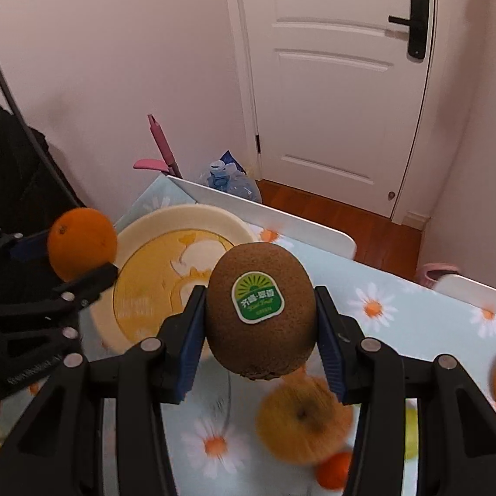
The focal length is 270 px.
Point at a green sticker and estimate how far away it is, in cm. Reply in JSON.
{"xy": [260, 310], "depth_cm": 9.3}
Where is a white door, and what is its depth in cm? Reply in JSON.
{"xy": [336, 59], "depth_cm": 85.8}
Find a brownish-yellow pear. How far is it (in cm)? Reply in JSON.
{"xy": [303, 424], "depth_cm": 14.0}
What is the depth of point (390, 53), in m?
0.731
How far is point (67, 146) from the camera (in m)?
0.576
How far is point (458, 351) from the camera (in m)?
0.198
